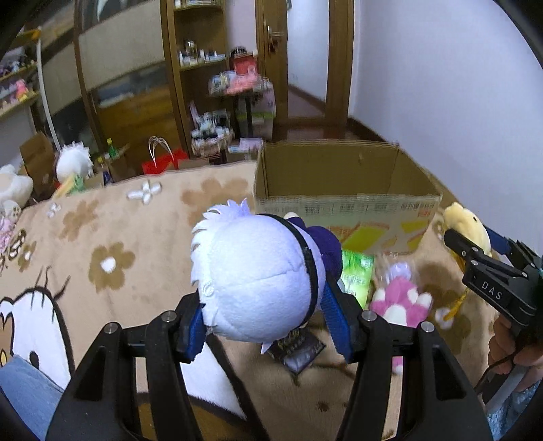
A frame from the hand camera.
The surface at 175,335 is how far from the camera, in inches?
About 2.6 in

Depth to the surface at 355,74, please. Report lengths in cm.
About 156.5 cm

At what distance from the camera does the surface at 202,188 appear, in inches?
About 16.4 in

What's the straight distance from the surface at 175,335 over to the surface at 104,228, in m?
About 0.418 m

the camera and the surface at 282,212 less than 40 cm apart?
Yep

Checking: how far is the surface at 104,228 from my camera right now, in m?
About 0.345 m

